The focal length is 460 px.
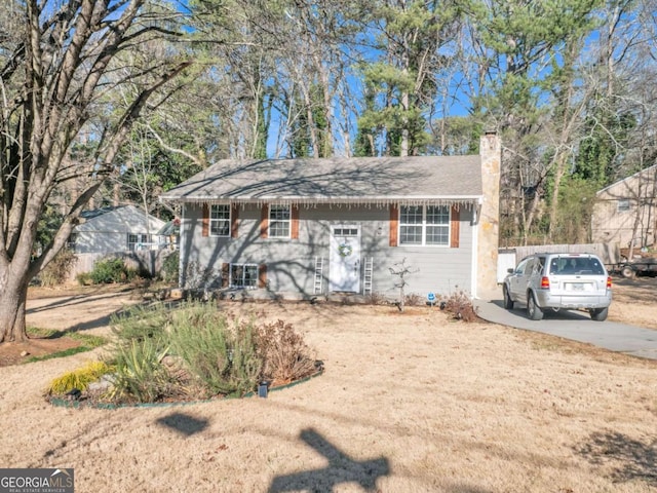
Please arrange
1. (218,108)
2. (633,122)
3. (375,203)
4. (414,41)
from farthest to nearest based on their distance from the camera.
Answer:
1. (633,122)
2. (414,41)
3. (375,203)
4. (218,108)

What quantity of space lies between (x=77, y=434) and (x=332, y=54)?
333 inches

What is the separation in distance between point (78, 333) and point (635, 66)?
37.2 meters

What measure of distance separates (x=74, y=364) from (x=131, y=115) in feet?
14.1

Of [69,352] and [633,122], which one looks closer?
[69,352]

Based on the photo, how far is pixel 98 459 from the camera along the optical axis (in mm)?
3914

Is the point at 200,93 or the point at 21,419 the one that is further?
the point at 200,93

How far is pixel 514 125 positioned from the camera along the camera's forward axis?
95.6 feet

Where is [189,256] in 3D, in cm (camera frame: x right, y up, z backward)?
(-491, -34, -1622)

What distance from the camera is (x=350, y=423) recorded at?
15.3 feet

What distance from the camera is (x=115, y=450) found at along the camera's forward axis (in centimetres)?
409

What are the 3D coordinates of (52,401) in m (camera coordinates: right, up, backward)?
(-3.19, -1.79, -5.30)

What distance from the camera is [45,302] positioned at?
14.6 metres

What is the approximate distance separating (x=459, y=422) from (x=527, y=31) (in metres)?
26.9

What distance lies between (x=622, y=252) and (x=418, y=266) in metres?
25.2

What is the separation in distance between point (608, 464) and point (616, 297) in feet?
46.8

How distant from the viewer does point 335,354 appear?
7.70 metres

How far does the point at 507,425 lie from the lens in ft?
15.1

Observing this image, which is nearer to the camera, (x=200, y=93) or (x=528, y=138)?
(x=200, y=93)

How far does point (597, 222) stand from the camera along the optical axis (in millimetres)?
35625

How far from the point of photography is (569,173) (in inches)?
1529

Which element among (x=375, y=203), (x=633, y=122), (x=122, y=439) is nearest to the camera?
(x=122, y=439)

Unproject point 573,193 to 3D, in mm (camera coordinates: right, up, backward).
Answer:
(15760, 3403, -29547)
